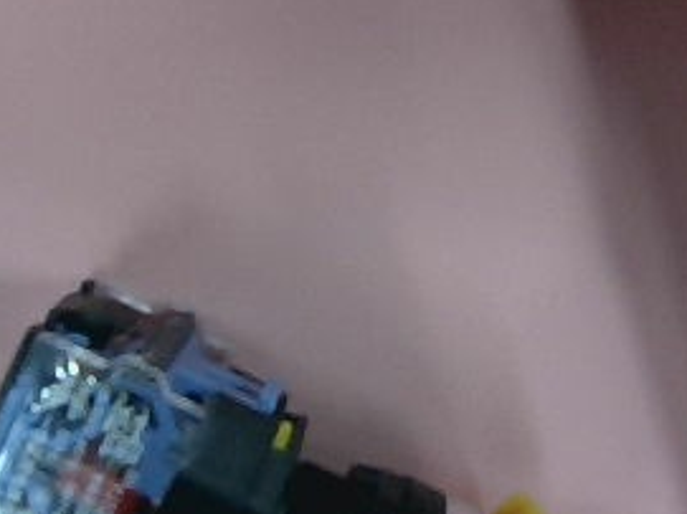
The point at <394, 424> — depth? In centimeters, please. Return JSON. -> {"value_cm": 18.2}
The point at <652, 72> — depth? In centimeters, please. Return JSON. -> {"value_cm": 17.0}
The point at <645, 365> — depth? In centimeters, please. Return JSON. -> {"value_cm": 18.0}
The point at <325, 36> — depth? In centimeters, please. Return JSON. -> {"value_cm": 16.8}
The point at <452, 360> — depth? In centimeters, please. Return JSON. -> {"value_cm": 18.0}
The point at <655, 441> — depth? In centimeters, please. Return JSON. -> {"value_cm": 18.3}
